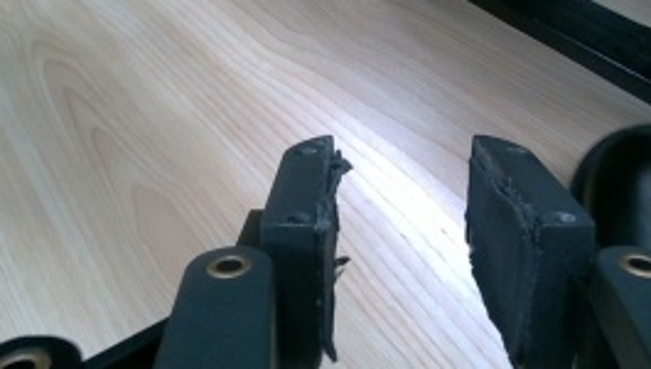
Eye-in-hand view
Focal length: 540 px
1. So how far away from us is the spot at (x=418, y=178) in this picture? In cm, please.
24.9 cm or so.
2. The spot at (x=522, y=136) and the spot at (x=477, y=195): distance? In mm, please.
It comes to 162 mm.
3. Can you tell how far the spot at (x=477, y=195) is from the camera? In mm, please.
Maybe 97 mm.
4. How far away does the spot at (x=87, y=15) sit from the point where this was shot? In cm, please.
It's roughly 39.1 cm from the lens.
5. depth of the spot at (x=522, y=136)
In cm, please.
The spot at (x=522, y=136) sits about 24.4 cm away.
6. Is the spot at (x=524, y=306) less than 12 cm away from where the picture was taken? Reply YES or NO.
YES
